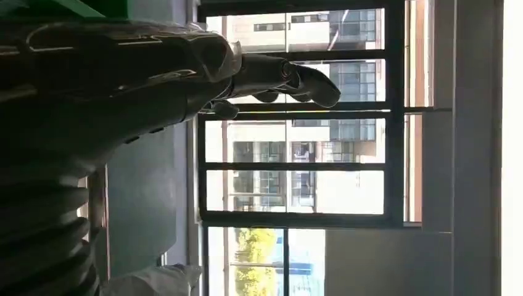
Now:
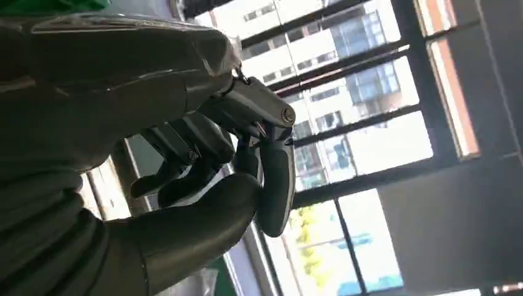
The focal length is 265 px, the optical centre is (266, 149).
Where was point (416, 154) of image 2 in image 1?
[370, 208]
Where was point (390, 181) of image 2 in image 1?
[340, 226]
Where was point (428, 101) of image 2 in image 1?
[393, 164]
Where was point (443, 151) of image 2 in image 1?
[392, 212]
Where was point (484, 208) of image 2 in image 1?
[411, 272]
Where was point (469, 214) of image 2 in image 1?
[397, 275]
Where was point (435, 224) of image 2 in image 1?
[367, 276]
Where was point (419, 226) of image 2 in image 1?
[353, 273]
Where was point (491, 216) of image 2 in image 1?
[415, 281]
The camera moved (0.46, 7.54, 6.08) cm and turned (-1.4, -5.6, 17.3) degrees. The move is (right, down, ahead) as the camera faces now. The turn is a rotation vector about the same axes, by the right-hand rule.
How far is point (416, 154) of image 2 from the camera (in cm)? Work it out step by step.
Same point in image 1: (370, 208)
Lens distortion: small
With the camera's turn undone = (370, 208) rotated by (1.4, 5.6, -17.3) degrees = (413, 165)
Disparity in y = 165 − 154 = 11 px
Pixels from centre = 165 − 149 = 16 px
Depth = (focal length × move down − pixels from centre × move ahead) ÷ disparity = (265 × 7.54 − 16 × 6.08) ÷ 11 = (1998.1 − 97.28) ÷ 11 = 1900.82 ÷ 11 = 172.8 cm
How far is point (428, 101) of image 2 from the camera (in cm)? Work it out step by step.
Same point in image 1: (393, 164)
Lens distortion: small
With the camera's turn undone = (393, 164) rotated by (1.4, 5.6, -17.3) degrees = (424, 114)
Disparity in y = 114 − 101 = 13 px
Pixels from centre = 114 − 149 = -35 px
Depth = (focal length × move down − pixels from centre × move ahead) ÷ disparity = (265 × 7.54 − (-35) × 6.08) ÷ 13 = (1998.1 − (-212.8)) ÷ 13 = 2210.9 ÷ 13 = 170.1 cm
